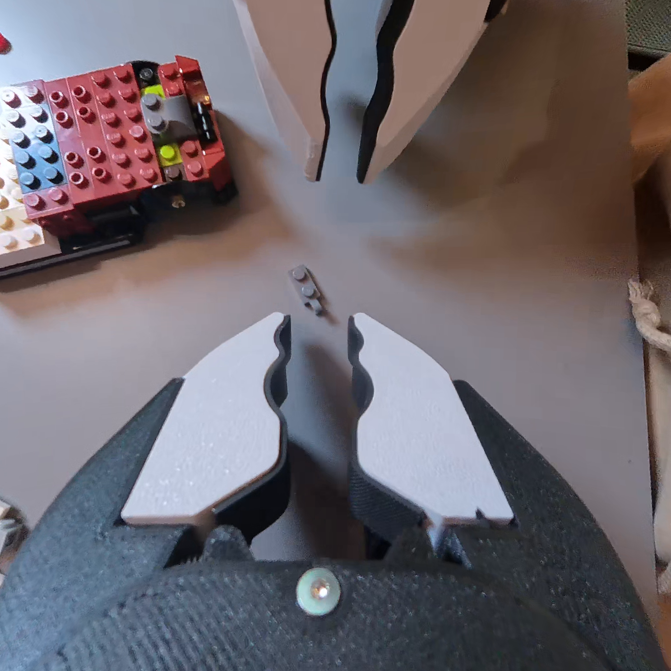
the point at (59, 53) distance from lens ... 159 mm
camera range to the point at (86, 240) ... 141 mm
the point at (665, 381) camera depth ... 161 mm
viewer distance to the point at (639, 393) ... 163 mm
